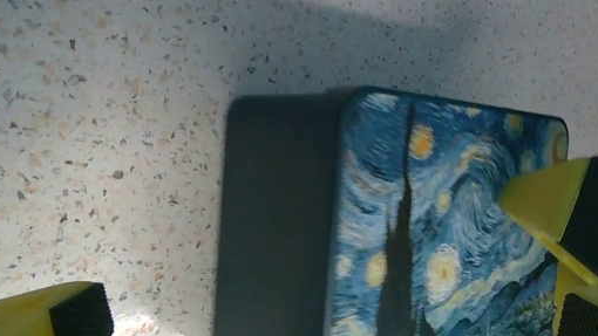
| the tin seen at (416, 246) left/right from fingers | 3.1cm to the right |
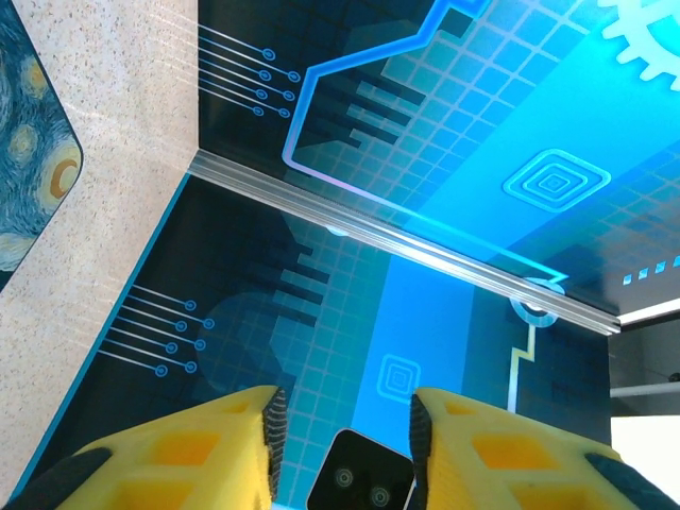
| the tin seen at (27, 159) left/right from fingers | 12.7cm to the left |
